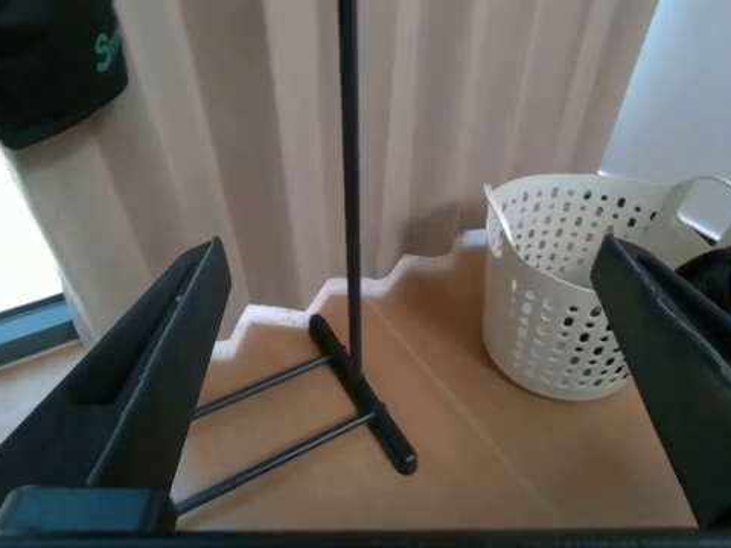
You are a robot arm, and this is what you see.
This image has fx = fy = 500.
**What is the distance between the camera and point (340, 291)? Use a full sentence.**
Point (340, 291) appears at a camera distance of 1219 millimetres.

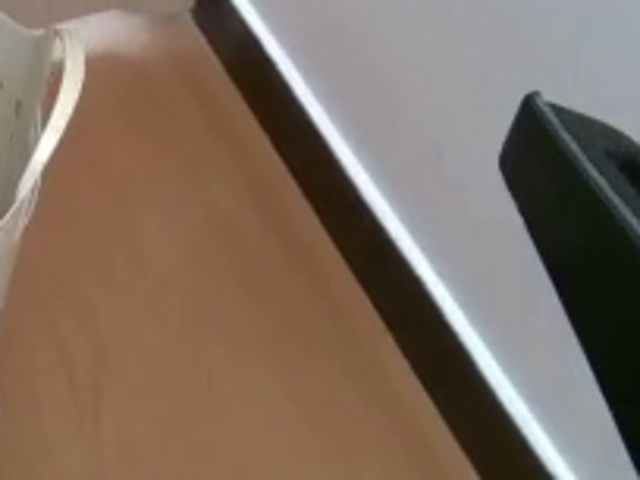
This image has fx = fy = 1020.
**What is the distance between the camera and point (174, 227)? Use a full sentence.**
Point (174, 227) appears at a camera distance of 1071 millimetres.

